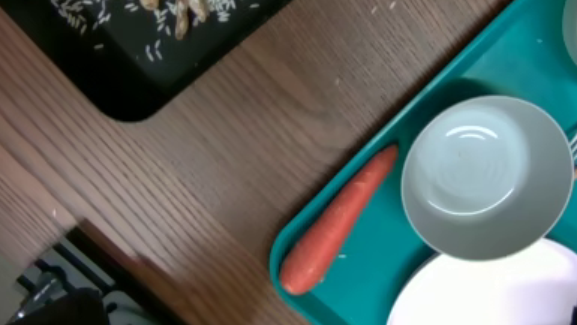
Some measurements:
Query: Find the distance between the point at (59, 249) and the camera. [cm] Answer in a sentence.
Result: Along the camera's viewing axis, the point at (59, 249) is 39.1 centimeters out.
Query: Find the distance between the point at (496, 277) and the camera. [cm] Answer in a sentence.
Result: Along the camera's viewing axis, the point at (496, 277) is 39.3 centimeters out.
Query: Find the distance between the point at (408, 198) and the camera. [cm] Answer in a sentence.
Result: Along the camera's viewing axis, the point at (408, 198) is 34.8 centimeters out.
